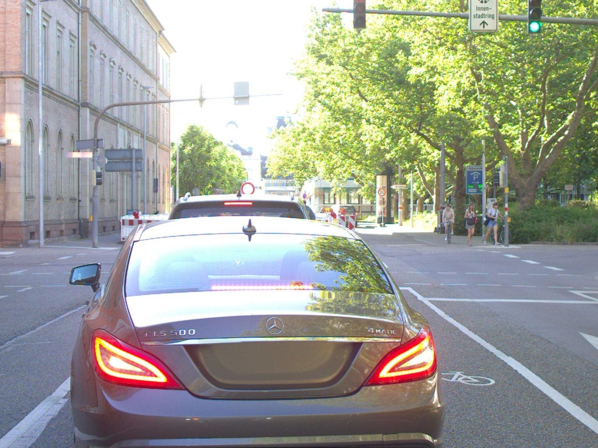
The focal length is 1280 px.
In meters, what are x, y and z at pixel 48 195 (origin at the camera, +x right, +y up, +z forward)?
(-9.20, 1.03, 46.98)

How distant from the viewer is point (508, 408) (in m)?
9.72

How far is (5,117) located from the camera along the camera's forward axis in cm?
4432

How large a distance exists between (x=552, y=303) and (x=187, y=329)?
1581cm

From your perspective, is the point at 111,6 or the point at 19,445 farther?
the point at 111,6

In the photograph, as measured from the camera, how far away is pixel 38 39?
46.4 m

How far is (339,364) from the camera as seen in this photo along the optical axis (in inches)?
221

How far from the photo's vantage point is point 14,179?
4434 cm

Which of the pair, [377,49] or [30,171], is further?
[377,49]

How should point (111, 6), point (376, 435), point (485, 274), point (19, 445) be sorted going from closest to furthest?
point (376, 435)
point (19, 445)
point (485, 274)
point (111, 6)

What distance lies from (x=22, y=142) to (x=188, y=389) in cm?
3981

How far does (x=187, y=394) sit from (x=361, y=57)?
6610 cm

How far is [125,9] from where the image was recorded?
65835 mm

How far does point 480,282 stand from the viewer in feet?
83.1

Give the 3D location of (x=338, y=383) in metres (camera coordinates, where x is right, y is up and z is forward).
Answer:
(0.18, -0.71, 5.75)

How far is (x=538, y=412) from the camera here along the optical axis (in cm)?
951

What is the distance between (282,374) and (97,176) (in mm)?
51851

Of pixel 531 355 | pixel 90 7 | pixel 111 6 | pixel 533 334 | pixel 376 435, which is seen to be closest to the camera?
pixel 376 435

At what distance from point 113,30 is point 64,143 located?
12.4 m

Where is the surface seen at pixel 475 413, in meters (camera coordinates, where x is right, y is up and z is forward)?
(1.30, -1.38, 9.44)

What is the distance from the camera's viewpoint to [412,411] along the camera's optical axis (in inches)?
226

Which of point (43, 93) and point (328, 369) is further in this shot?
point (43, 93)

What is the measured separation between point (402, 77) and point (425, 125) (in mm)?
9432
